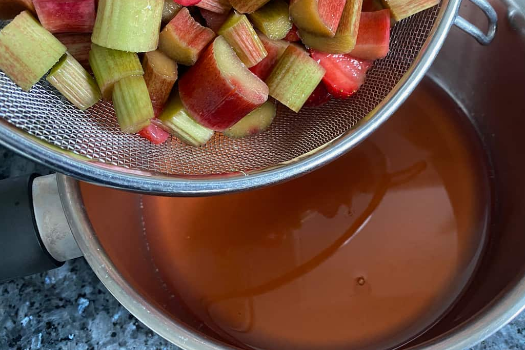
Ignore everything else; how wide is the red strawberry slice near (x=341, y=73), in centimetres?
Probably around 2.0 cm.
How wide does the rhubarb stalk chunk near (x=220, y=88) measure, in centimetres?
About 2.6 cm.
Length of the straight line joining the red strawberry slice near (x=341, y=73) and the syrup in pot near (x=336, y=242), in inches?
Somewhere around 2.9 in.
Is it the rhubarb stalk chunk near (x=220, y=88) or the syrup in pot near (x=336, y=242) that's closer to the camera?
The rhubarb stalk chunk.
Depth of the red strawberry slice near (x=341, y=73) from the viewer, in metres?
The red strawberry slice near (x=341, y=73) sits about 0.260 m away.
